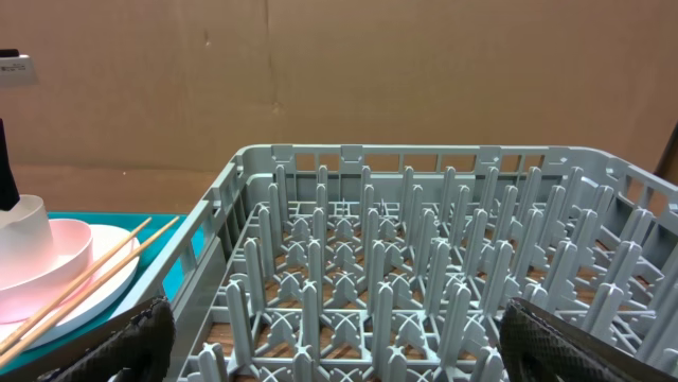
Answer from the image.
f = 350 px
gripper pushed 4.5 in where it points... still short of the round pale pink plate at pixel (x=107, y=233)?
A) Yes
B) No
A
Side offset from my fingertips to the pink bowl at pixel (x=27, y=296)?
A) 10.4 in left
B) 10.4 in right
A
How far must the end effector move forward until its tips are level with the dish rack at pixel (x=295, y=264)?
A) 4.1 in
B) 9.3 in
C) 14.0 in
D) 6.2 in
B
The pink bowl at pixel (x=27, y=296): still ahead of the fingertips after they advance 9 in in the direction they face?
A) No
B) Yes
A
